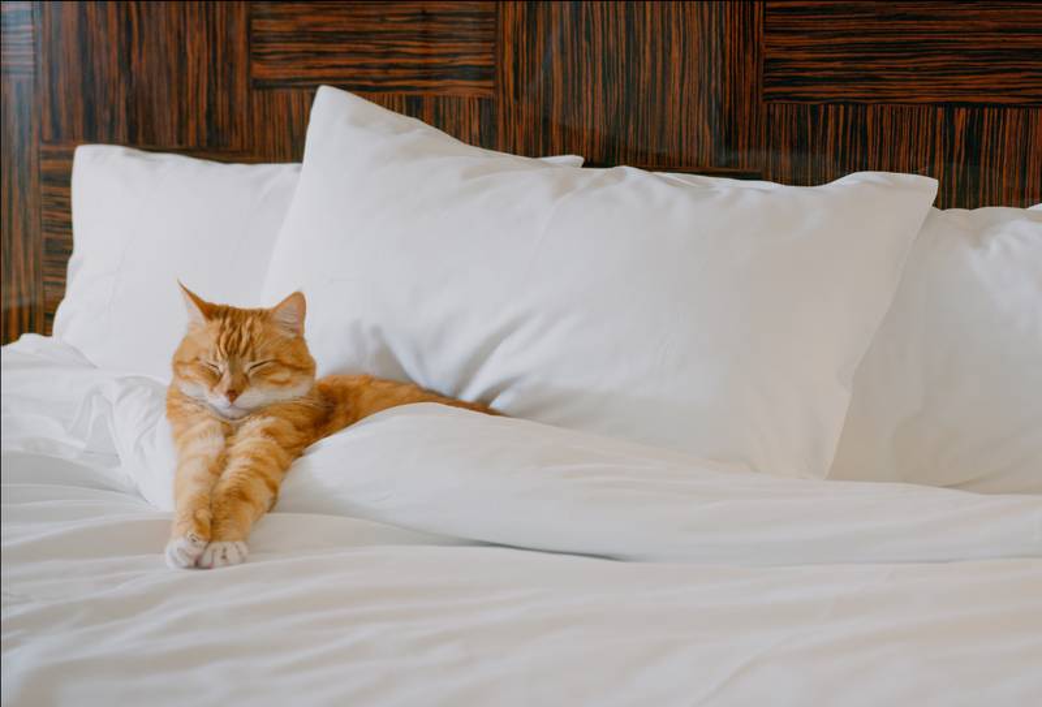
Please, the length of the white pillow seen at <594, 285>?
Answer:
0.59 metres
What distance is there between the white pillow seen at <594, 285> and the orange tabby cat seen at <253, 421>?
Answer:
0.36 metres
